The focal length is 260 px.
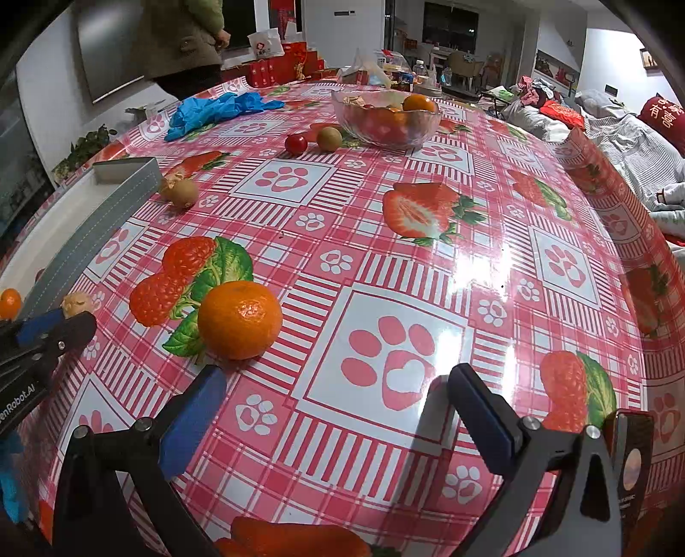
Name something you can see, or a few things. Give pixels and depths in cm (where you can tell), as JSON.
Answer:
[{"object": "tomato", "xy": [296, 144], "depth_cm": 22.5}, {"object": "orange", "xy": [239, 319], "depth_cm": 9.8}, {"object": "tray wall", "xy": [85, 240]}]

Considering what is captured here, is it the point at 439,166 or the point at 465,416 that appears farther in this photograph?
the point at 439,166

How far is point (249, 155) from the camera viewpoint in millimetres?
244

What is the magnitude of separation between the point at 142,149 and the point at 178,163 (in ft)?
0.584

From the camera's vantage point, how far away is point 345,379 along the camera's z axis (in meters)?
0.112

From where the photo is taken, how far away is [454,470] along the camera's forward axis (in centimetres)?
8.5

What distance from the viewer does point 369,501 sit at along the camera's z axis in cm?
8.0

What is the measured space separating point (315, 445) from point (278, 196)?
0.174 m

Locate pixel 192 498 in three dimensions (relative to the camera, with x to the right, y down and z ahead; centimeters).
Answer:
(-6.3, 9.1, 7.7)

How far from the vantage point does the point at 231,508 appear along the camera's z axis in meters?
0.076

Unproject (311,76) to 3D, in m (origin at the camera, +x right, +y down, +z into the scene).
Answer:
(-0.236, -2.148, 1.959)

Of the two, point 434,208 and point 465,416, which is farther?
point 434,208

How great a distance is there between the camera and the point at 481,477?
0.268 feet

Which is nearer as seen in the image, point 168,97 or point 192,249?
point 192,249

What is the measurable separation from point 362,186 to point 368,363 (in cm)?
14.6

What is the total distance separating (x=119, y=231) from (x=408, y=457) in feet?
0.931

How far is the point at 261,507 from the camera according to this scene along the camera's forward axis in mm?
78

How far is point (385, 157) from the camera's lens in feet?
0.769
